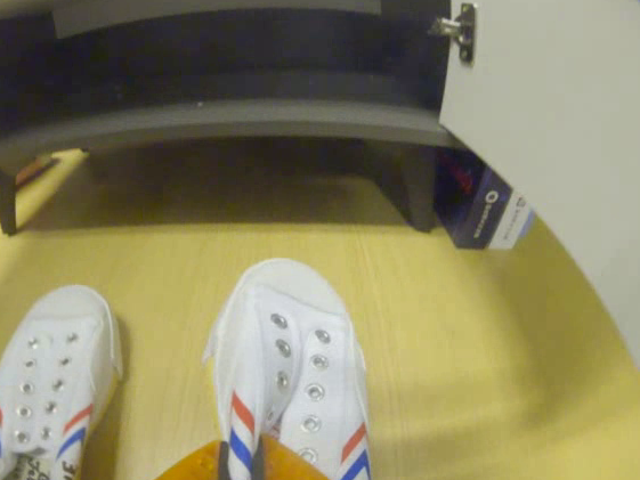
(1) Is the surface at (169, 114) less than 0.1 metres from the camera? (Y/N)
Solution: N
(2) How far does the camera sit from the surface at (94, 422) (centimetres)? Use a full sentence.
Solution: Relative to the camera, the surface at (94, 422) sits at a depth of 13.3 centimetres.
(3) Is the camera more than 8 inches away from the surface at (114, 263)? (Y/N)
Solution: Y
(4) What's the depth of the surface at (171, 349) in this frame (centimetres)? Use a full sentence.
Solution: The range from the camera to the surface at (171, 349) is 20.9 centimetres.
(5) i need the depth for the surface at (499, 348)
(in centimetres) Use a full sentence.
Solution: In camera coordinates, the surface at (499, 348) has a depth of 23.9 centimetres.
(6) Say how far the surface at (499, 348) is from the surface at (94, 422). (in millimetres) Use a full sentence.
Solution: Going straight from the surface at (499, 348) to the surface at (94, 422) covers 266 millimetres.
